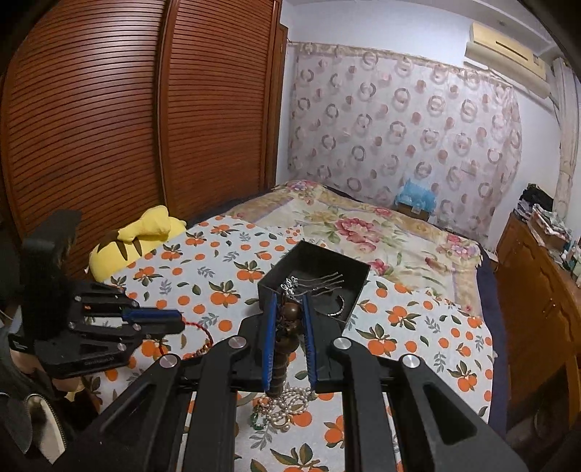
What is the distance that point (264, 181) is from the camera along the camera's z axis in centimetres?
150.3

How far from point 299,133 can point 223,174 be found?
1.355 meters

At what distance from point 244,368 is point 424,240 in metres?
1.331

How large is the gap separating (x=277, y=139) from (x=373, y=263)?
5.919 feet

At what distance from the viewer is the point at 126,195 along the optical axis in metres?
0.732

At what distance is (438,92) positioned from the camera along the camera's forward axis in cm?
125.6

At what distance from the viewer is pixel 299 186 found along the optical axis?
150.2 cm

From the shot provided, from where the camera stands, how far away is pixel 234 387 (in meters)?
0.063

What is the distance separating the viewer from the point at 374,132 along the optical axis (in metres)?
1.763

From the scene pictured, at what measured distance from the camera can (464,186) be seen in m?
1.486

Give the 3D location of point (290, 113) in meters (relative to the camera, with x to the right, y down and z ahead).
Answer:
(0.015, -1.395, 2.080)

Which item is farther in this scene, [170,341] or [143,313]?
[170,341]

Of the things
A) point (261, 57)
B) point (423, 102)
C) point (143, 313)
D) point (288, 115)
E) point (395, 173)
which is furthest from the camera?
point (288, 115)

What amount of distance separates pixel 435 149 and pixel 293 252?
6.332ft

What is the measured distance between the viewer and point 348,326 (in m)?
0.309

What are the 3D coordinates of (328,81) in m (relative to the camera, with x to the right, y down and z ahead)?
(0.375, -1.583, 1.718)

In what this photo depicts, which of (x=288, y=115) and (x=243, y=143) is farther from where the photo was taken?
(x=288, y=115)

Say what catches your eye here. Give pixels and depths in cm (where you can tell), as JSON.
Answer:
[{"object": "slatted wooden wardrobe", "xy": [109, 109]}, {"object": "black open box", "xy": [315, 273], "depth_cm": 39.0}, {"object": "floral quilt", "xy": [362, 224], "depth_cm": 122.0}, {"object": "dark wooden bead string", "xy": [285, 348]}, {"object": "yellow plush toy", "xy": [138, 236], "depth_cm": 61.5}, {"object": "silver bracelet", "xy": [336, 308]}]
